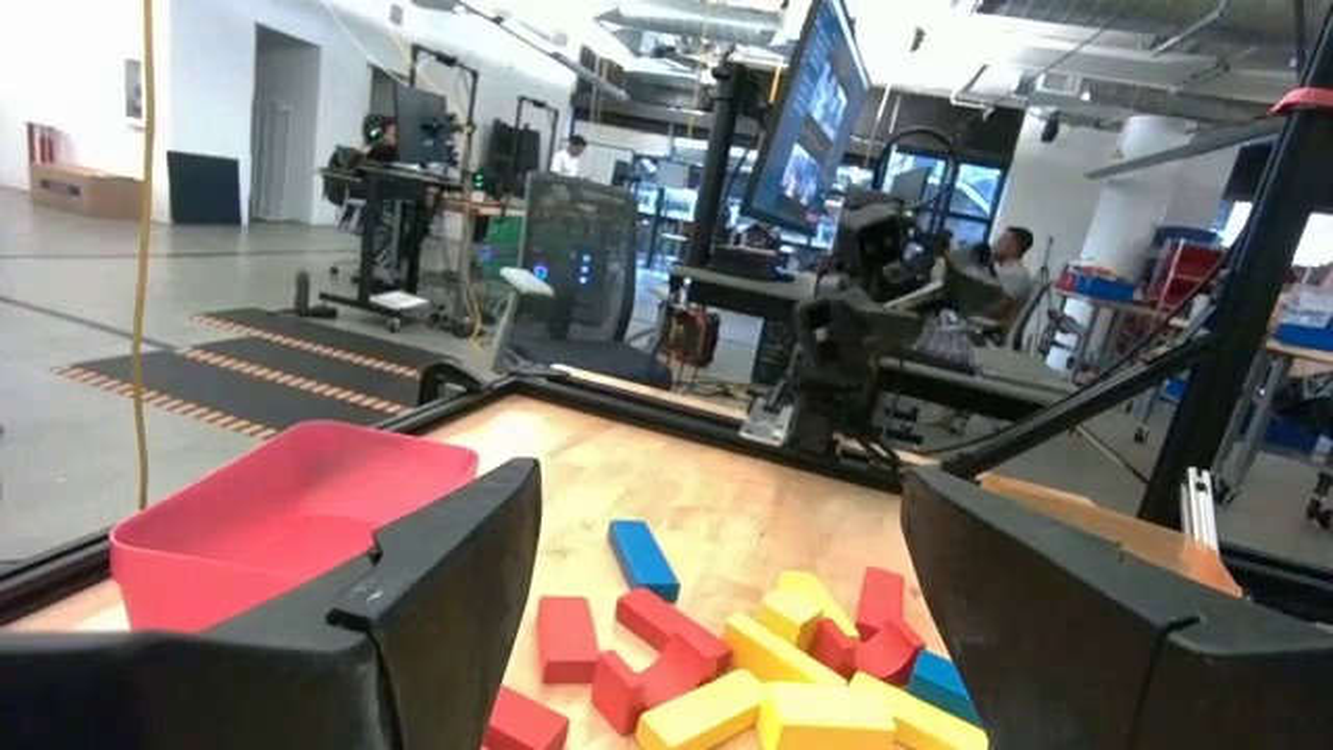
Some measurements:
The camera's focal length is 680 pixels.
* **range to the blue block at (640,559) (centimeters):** 47.9
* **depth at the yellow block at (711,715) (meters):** 0.342
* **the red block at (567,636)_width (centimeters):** 3.2
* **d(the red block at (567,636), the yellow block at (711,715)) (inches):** 3.7
